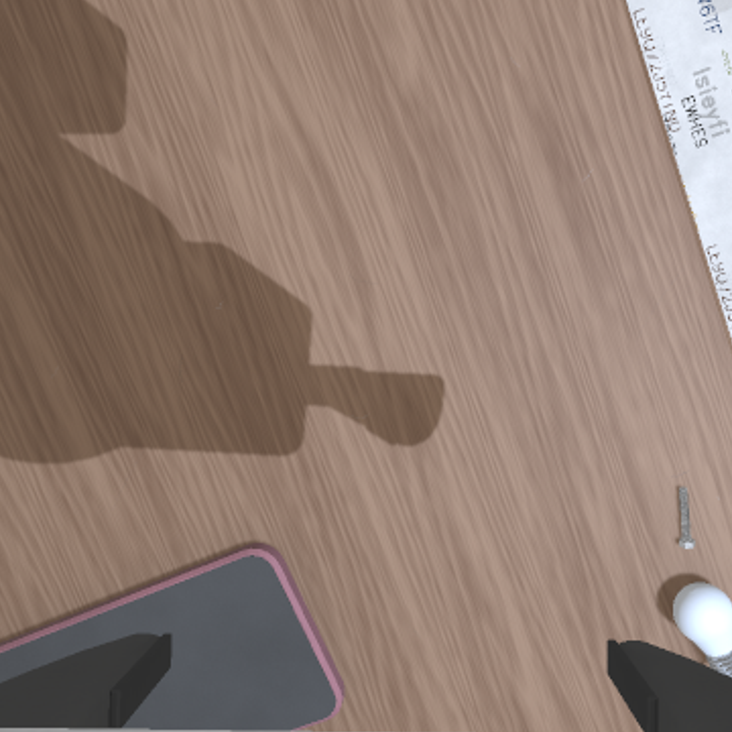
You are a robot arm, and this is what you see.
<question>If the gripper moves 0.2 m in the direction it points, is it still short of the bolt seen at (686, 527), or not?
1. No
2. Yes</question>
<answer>1. No</answer>
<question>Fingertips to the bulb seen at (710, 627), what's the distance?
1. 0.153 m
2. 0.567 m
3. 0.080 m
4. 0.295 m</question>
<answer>1. 0.153 m</answer>
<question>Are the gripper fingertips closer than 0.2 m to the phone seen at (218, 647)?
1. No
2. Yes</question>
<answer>2. Yes</answer>
